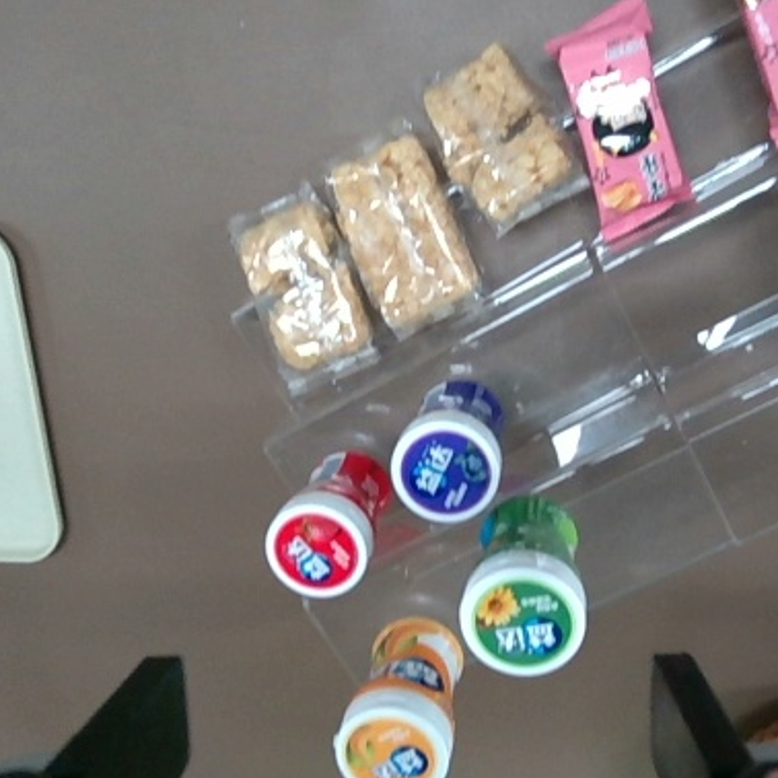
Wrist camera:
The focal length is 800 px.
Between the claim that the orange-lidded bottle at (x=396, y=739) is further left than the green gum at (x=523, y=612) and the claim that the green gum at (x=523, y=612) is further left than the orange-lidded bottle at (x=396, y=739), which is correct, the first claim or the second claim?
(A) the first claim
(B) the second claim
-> (A) the first claim
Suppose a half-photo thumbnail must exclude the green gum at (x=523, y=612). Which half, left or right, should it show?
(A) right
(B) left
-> (B) left
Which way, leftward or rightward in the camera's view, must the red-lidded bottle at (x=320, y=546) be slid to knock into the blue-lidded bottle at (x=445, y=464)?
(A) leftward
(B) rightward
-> (B) rightward
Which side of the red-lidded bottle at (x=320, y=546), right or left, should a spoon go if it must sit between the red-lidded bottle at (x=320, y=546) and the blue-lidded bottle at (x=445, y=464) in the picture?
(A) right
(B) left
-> (A) right
